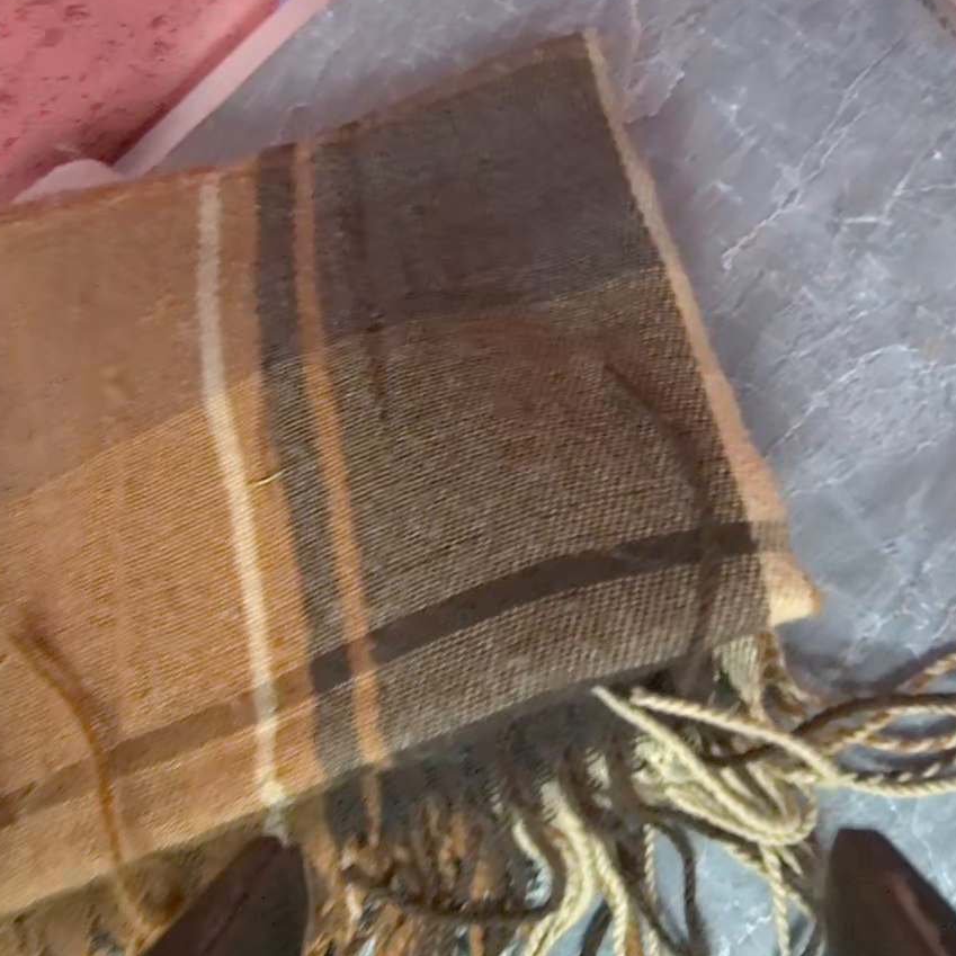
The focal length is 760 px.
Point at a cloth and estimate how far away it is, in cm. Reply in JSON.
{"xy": [323, 474], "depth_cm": 22.1}
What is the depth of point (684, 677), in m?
0.20
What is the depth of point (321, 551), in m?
0.22
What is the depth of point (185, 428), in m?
0.23
